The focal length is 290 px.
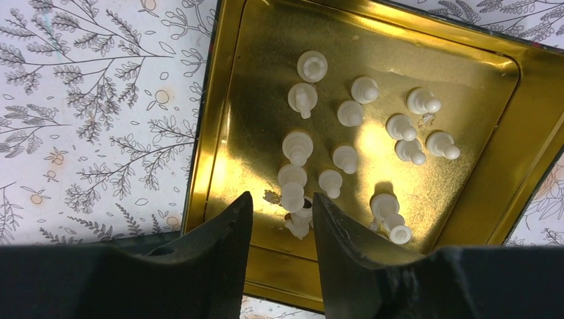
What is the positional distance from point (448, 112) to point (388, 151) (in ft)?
0.140

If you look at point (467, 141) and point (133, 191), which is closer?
point (467, 141)

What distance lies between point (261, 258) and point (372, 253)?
14.9cm

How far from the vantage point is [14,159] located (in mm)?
208

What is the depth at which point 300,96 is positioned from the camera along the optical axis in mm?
173

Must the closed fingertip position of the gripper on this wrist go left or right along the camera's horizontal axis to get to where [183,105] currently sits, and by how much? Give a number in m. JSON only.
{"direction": "left", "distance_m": 0.066}

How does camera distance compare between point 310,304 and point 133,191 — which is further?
point 133,191

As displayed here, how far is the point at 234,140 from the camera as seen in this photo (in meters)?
0.192

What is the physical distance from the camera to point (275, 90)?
17.9cm

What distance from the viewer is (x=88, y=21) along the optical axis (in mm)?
175

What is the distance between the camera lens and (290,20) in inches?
6.50

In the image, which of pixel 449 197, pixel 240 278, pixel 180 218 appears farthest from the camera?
pixel 180 218

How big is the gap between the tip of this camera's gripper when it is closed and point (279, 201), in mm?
56

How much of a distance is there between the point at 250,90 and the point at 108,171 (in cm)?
12.2

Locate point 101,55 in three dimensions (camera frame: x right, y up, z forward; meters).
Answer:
(-0.117, 0.068, 0.181)

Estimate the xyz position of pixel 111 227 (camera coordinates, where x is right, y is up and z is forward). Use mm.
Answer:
(-136, -51, 223)

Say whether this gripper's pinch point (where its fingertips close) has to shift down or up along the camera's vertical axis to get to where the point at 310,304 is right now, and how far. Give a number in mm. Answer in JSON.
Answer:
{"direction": "down", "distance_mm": 66}

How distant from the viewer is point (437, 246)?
0.206 meters

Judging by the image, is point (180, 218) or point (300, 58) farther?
point (180, 218)

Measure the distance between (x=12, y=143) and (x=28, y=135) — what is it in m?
0.015

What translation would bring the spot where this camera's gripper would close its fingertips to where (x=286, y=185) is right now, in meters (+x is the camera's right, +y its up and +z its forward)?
(0.002, 0.004, 0.038)

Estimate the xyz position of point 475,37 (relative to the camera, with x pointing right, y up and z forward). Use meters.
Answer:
(0.101, 0.066, 0.150)

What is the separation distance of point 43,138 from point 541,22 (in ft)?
1.070

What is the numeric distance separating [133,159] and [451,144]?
210mm

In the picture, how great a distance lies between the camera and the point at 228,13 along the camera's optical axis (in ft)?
0.425

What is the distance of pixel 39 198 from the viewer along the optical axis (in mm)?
218

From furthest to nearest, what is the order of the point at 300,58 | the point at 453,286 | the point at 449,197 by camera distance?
the point at 449,197, the point at 300,58, the point at 453,286
